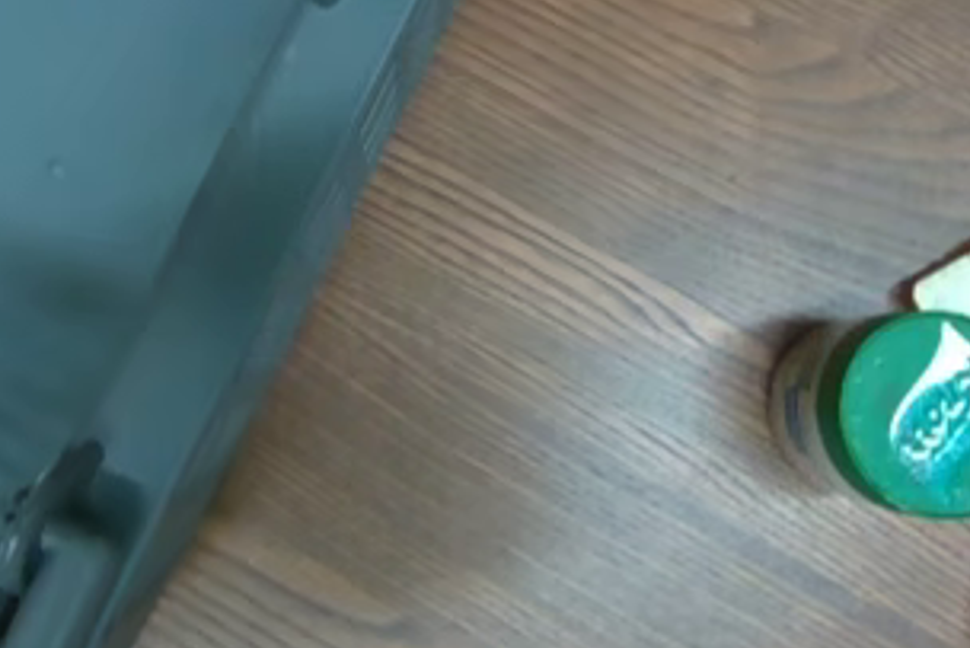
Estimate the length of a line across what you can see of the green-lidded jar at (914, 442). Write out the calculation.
Physical span ≈ 6.2 cm
Edges: (914, 314), (914, 515)
Apparent span = 515 − 314 = 201 px
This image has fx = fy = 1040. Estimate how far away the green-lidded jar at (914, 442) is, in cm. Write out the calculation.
Depth = focal length × physical span ÷ apparent span = 1040 × 6.2 ÷ 201 = 32.1 cm
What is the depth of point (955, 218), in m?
0.42
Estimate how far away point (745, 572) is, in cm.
39.9
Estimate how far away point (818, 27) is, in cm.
43.8
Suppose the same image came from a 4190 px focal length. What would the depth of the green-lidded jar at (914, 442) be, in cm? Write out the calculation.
Depth = focal length × physical span ÷ apparent span = 4190 × 6.2 ÷ 201 = 129.2 cm
